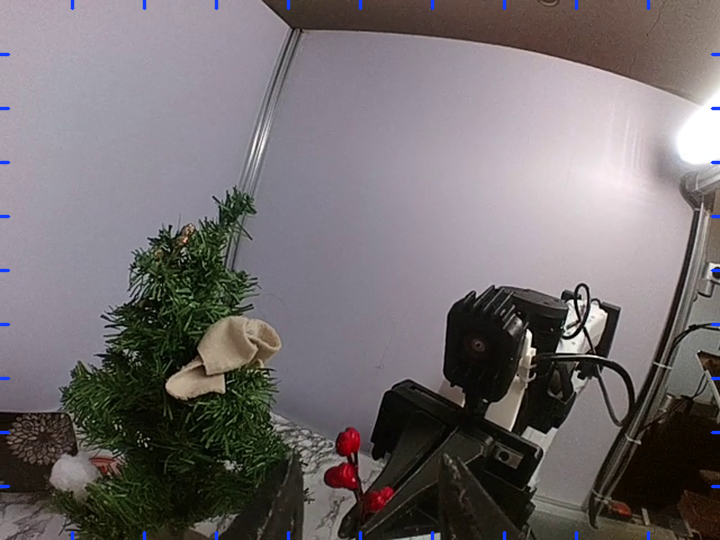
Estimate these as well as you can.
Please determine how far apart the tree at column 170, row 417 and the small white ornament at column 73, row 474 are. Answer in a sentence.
That's roughly 0.127 m.
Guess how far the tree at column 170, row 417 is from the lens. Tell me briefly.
Somewhere near 0.225 m.
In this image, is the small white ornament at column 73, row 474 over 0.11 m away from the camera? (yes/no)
Yes.
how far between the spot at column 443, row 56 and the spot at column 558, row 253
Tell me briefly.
Roughly 0.497 m in a straight line.
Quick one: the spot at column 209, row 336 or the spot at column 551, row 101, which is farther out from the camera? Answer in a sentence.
The spot at column 551, row 101 is further.
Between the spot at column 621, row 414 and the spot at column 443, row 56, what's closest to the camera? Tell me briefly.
Looks like the spot at column 621, row 414.
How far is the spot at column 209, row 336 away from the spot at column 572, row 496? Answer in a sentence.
I get 0.832 m.
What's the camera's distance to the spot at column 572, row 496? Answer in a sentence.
The depth is 0.660 m.
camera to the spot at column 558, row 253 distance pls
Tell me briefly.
About 0.679 m.
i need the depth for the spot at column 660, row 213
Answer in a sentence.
The depth is 0.596 m.
